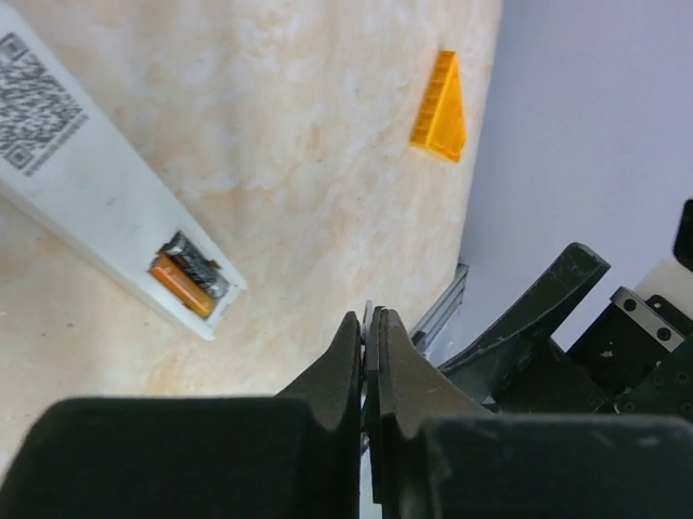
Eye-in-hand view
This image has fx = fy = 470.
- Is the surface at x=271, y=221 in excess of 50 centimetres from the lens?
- Nope.
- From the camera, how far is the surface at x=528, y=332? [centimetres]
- Around 22.5 centimetres.
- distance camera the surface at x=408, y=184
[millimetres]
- Around 458 millimetres.
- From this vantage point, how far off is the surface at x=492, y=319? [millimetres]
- Around 820 millimetres.
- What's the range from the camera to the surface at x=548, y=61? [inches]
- Around 24.8 inches.
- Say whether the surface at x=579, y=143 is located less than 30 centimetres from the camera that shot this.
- Nope.
